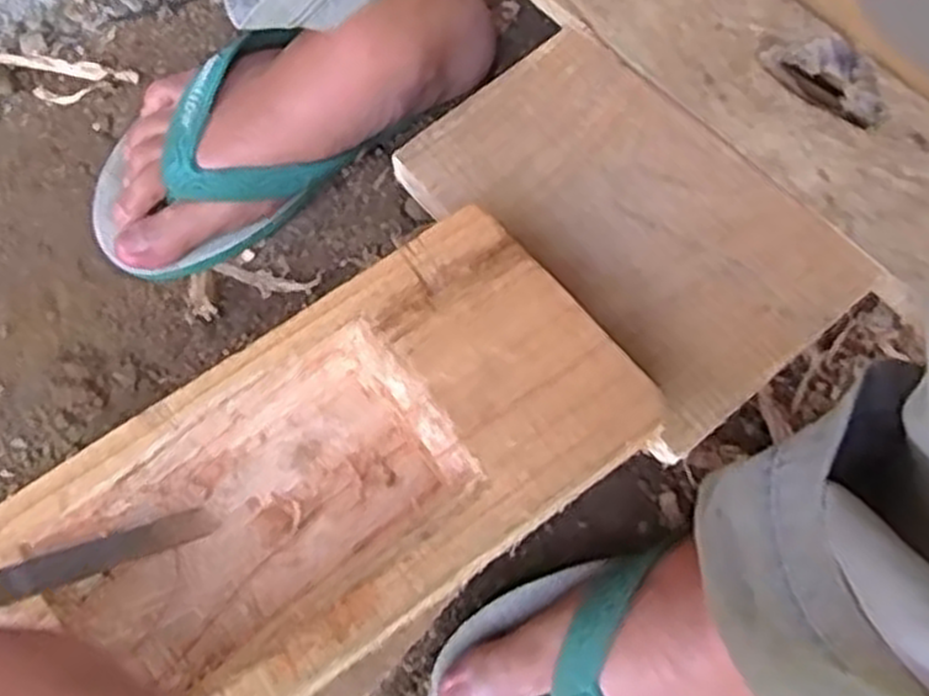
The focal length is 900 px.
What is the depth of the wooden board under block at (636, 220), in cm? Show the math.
Endpoints: (496, 79), (773, 378)
Actual span ≈ 19.3 cm
Span in pixels = sqrt((773 - 496)^2 + (378 - 79)^2) = 408 px
Depth = focal length * actual span / span in pixels = 900 * 19.3 / 408 = 42.6 cm
